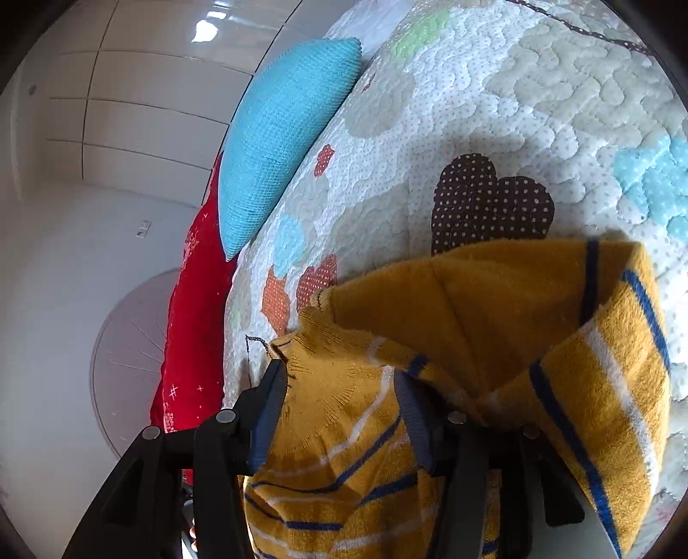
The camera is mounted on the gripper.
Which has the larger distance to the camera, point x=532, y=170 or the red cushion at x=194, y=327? It's the red cushion at x=194, y=327.
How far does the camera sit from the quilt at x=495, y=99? 101 mm from the camera.
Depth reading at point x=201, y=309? 623 mm or so.
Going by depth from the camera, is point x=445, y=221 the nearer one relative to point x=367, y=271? Yes
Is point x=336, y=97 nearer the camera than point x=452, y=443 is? No
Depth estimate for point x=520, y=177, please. I'd estimate 95 mm.
